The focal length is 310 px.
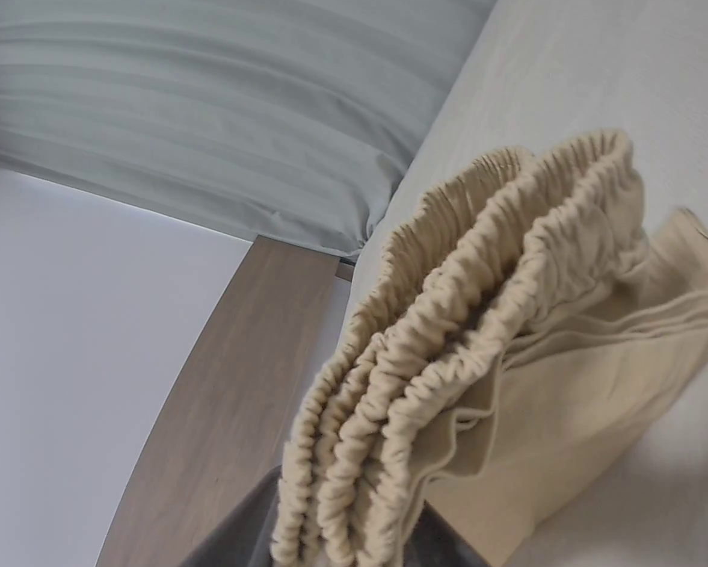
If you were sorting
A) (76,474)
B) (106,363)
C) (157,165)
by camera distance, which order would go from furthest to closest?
(157,165), (106,363), (76,474)

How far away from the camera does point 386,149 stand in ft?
3.27

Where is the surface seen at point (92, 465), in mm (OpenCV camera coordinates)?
(-817, 562, 681)

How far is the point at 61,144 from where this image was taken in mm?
1083

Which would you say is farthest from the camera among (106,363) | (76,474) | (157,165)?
(157,165)

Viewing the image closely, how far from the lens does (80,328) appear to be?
3.058 ft

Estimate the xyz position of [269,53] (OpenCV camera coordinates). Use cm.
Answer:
(-24.5, -70.8, 81.6)

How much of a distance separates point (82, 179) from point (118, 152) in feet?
1.20

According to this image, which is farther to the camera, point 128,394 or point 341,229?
point 341,229

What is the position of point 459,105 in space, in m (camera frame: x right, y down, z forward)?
(0.241, -0.404, 0.643)

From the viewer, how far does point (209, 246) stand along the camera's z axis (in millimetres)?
1336

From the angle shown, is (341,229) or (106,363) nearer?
(106,363)

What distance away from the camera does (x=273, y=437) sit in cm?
88.0

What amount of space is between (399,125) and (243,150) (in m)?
0.57

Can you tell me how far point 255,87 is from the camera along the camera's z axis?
35.56 inches

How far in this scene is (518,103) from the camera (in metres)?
0.34

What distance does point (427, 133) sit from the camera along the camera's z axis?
93.9cm

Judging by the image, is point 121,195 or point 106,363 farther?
point 121,195

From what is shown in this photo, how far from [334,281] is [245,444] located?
720 millimetres

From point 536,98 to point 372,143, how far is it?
2.447 ft

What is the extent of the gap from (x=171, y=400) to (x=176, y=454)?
0.18m

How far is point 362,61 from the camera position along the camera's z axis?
0.81 meters

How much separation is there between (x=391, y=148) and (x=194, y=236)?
3.155ft
